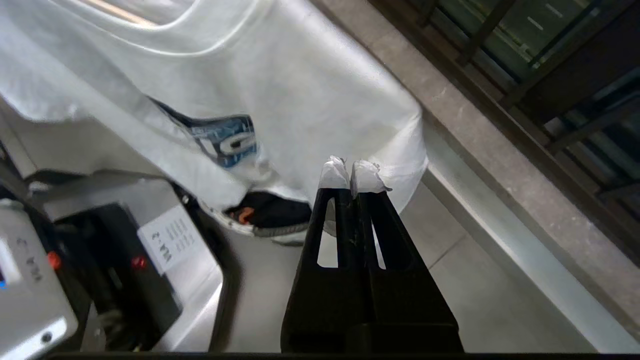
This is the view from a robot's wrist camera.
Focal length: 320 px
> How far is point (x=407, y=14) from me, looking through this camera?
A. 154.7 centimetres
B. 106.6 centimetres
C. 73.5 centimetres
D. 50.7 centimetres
C. 73.5 centimetres
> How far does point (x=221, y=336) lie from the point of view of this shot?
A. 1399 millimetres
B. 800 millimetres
B. 800 millimetres
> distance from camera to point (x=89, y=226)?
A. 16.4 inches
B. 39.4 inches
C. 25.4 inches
C. 25.4 inches
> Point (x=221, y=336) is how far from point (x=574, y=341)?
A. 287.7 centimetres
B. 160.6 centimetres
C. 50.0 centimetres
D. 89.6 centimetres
D. 89.6 centimetres
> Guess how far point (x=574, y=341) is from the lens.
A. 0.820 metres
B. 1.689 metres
A. 0.820 metres
